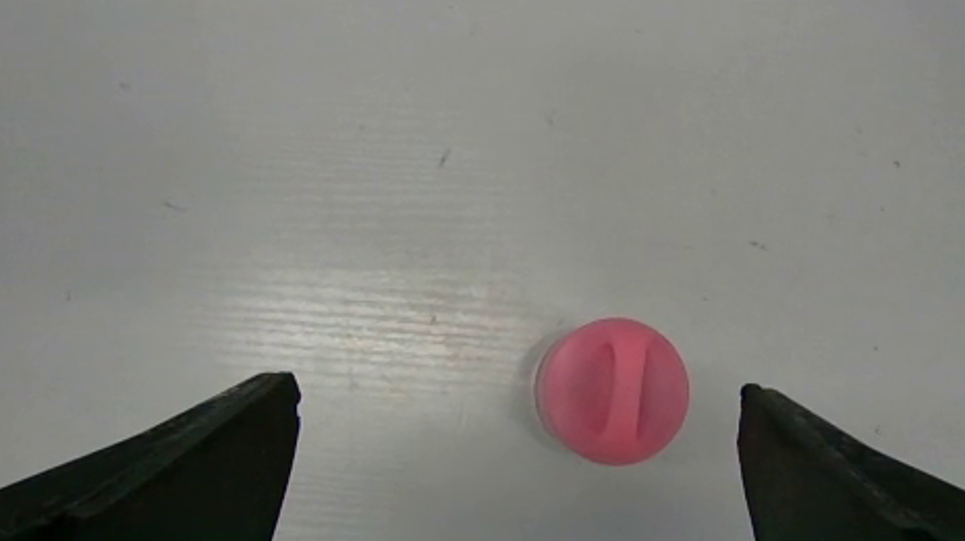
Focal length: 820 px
Prompt: How much reach is still needed along the approach axis to get level with the small pink-capped plastic bottle seen at (x=613, y=382)? [m] Reply in plain English.
Response: I'd say 0.042 m.

Prompt: Does the small pink-capped plastic bottle seen at (x=613, y=382) appear on the left or right relative to the tool tip? Reply in plain English.
Response: right

